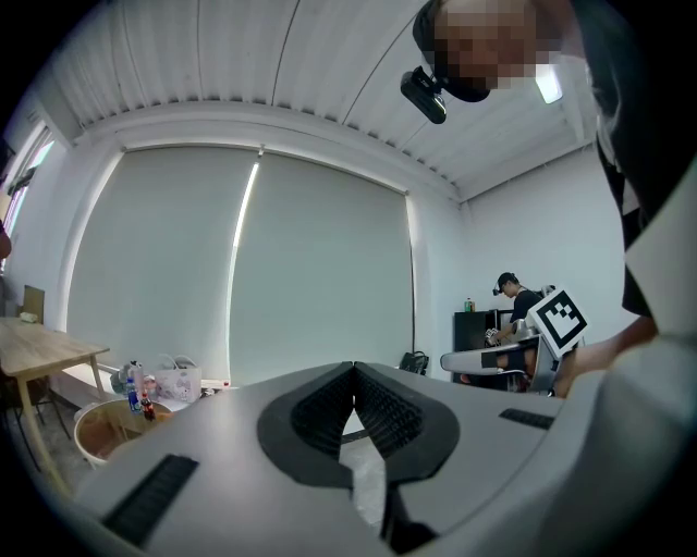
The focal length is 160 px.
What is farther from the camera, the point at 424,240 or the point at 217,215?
the point at 424,240

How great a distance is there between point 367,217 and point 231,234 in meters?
1.269

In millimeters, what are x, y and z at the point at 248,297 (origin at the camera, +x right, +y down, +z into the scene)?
(-746, 147, 1077)

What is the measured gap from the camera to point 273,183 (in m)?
1.277

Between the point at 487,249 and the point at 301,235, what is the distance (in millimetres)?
2345

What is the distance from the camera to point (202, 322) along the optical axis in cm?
92.6

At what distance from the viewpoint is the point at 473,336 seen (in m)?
1.399

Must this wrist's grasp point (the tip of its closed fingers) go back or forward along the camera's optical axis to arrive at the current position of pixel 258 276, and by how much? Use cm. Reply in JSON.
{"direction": "forward", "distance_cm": 101.9}

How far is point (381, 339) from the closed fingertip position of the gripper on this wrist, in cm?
149.5

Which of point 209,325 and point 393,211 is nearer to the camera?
point 209,325

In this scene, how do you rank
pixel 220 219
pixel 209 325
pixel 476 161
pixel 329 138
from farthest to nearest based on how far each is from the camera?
pixel 476 161
pixel 329 138
pixel 220 219
pixel 209 325

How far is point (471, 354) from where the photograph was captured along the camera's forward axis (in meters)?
0.181

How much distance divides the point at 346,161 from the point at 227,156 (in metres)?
1.200

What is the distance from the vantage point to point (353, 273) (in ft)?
4.797

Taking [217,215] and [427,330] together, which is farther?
[427,330]

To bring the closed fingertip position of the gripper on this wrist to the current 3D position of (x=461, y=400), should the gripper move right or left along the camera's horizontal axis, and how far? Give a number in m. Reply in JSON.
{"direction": "right", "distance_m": 0.042}

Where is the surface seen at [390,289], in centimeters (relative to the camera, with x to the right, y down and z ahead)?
(39.3, 12.6, 160.5)

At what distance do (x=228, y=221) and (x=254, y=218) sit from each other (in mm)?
218

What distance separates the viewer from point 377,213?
1.702 metres

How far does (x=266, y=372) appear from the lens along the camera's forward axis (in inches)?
40.67

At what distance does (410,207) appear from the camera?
1916mm

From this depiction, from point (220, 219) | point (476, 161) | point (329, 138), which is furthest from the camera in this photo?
point (476, 161)

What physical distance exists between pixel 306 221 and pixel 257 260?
529 millimetres

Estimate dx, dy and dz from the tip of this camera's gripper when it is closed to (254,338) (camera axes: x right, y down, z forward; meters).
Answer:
(-0.709, 0.394, 0.934)

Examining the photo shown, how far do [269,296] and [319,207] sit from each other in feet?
2.959

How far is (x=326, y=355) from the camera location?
1241 millimetres

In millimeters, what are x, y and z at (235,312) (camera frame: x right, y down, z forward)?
(-827, 255, 1020)
